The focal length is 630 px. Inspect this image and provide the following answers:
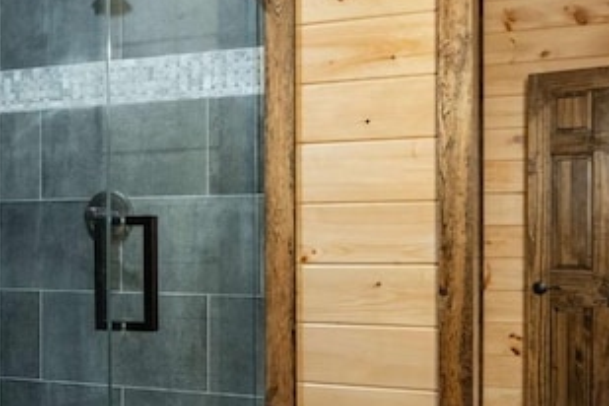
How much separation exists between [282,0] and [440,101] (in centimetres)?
55

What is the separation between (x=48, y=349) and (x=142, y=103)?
90 centimetres

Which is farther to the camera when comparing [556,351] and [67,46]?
[556,351]

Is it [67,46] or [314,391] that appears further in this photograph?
[67,46]

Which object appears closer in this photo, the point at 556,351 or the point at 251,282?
the point at 251,282

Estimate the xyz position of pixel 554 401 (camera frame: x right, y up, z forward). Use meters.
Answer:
(1.27, -1.02, 3.21)

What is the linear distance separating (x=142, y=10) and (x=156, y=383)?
118 cm

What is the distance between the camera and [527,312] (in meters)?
3.32

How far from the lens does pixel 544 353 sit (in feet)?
10.7

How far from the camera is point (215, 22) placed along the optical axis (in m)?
2.01

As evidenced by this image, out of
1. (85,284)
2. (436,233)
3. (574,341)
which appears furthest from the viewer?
(574,341)

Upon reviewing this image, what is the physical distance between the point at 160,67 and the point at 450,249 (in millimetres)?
1052

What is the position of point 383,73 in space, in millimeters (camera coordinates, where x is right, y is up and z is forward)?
(215, 349, 1809)

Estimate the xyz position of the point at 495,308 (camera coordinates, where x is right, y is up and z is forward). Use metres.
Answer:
(1.02, -0.57, 3.40)

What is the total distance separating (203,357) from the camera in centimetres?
195

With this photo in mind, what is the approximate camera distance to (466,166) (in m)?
1.71

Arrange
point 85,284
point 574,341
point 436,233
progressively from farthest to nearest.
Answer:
point 574,341 > point 85,284 > point 436,233

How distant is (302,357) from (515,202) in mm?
2010

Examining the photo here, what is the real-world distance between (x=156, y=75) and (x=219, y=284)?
0.69 m

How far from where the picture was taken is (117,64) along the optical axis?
80.3 inches

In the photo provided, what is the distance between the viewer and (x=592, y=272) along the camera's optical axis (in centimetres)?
319

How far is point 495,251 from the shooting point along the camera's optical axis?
344cm

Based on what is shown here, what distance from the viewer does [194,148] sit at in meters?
1.99
